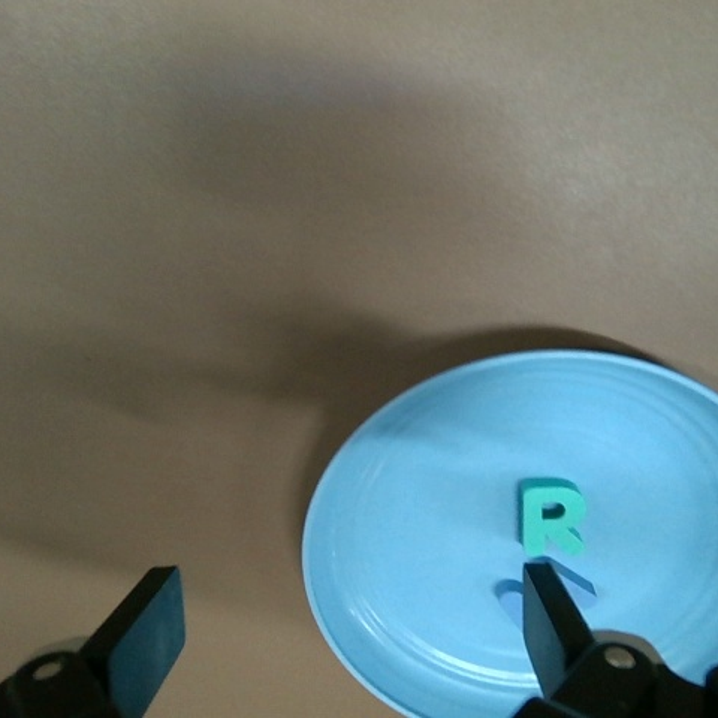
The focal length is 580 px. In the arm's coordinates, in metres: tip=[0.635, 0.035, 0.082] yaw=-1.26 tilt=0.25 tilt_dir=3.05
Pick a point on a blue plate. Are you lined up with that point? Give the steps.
Blue plate: at (421, 555)
Spot straight below the gripper: (381, 450)
Offset right in the picture ≈ 0.016 m
Offset up in the picture ≈ -0.055 m
Picture right, in the arm's axes = (cos(yaw), sin(yaw)) = (cos(-1.26), sin(-1.26)) = (0.306, -0.952)
Picture up, in the arm's axes = (-sin(yaw), cos(yaw)) = (0.952, 0.306)
Move = offset right · picture right + offset up · picture up = 0.016 · (0.306, -0.952) + (-0.055) · (0.952, 0.306) = (-0.047, -0.032) m
Target = tip + move = (0.635, 0.035) + (-0.047, -0.032) = (0.588, 0.003) m
Length of the move = √((-0.047)² + (-0.032)²) = 0.057 m
Lined up (within 0.02 m)? 0.057 ≥ 0.02, so no
